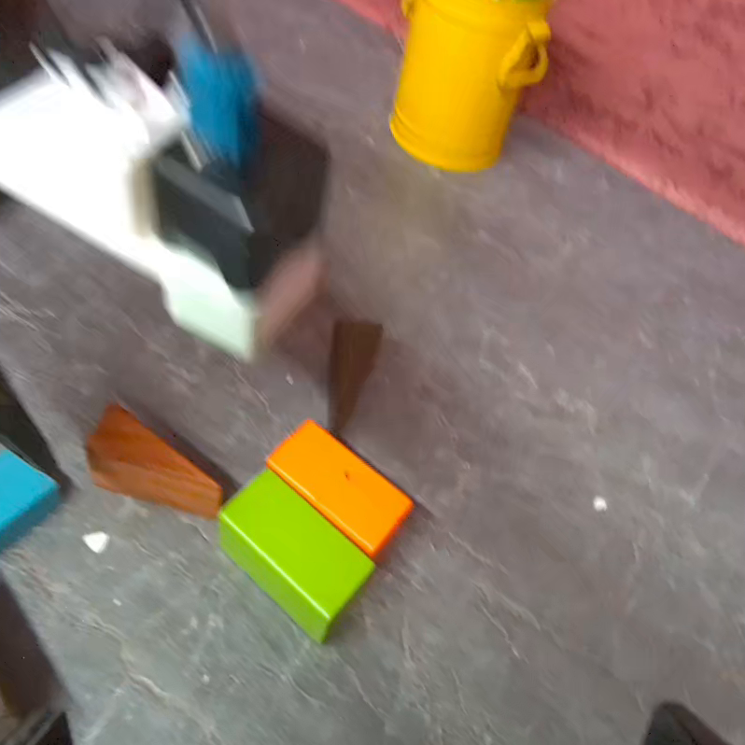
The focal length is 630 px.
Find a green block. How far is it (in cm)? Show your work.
Position in the image: (300, 558)
Edges: (233, 498), (347, 603)
Size in pixels = √((347 - 233)² + (603 - 498)²) = 155 px
Real size ≈ 6.0 cm
Depth = focal length × real size / size in pixels = 630 × 6.0 / 155 = 24.4 cm
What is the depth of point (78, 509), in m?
0.277
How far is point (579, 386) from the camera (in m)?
0.367
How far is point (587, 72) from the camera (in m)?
0.523
